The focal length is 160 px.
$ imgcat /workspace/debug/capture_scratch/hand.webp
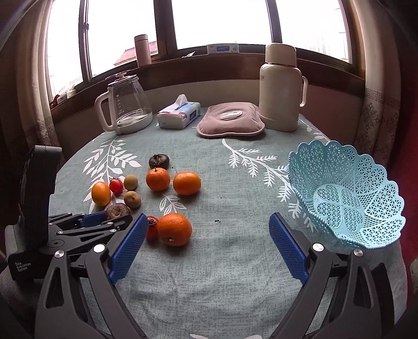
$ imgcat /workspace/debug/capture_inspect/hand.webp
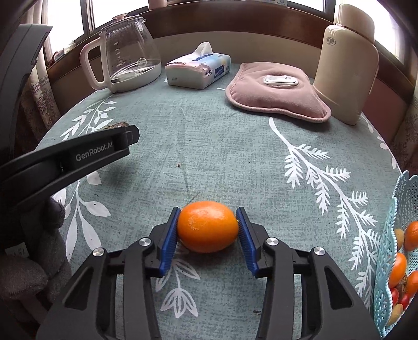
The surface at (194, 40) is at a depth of 37.9 cm.
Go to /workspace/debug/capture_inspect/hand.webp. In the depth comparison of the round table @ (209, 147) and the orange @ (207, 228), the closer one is the orange.
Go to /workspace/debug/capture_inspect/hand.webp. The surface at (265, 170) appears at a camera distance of 15.0 cm.
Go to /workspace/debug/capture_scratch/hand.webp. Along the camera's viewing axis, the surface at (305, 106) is 59.8 cm out.
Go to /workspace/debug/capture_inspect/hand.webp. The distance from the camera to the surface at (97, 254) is 6.1 cm.
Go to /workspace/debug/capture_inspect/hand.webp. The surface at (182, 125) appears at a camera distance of 20.1 cm.
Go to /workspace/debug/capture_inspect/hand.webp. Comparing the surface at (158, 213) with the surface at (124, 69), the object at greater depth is the surface at (124, 69).
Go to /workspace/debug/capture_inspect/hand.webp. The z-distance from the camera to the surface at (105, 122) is 22.8 cm.
